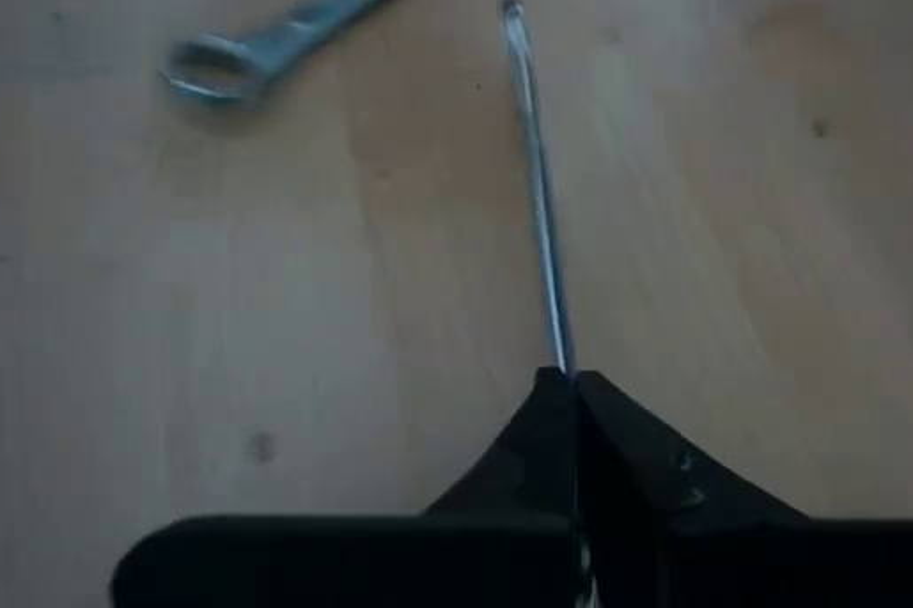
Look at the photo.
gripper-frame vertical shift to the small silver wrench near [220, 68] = Up by 0.057 m
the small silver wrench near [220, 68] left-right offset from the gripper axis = Left by 0.074 m
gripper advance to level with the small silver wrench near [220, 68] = 0.037 m
